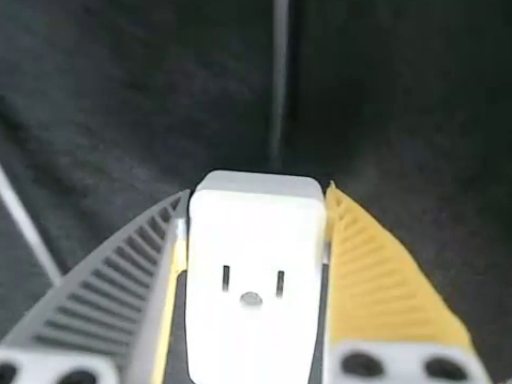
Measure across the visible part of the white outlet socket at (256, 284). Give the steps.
Real size ≈ 3.1 cm
Edge pixels: (186, 281), (320, 287)
Apparent size = √((320 − 186)² + (287 − 281)²) = 134 px
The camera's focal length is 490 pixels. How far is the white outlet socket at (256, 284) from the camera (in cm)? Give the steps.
Distance = focal length × real size ÷ apparent size = 490 × 3.1 ÷ 134 = 11.3 cm
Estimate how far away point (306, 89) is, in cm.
11.7
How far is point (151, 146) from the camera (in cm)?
12.4
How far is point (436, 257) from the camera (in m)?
0.14
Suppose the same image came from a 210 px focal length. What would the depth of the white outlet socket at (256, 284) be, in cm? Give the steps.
Distance = focal length × real size ÷ apparent size = 210 × 3.1 ÷ 134 = 4.9 cm
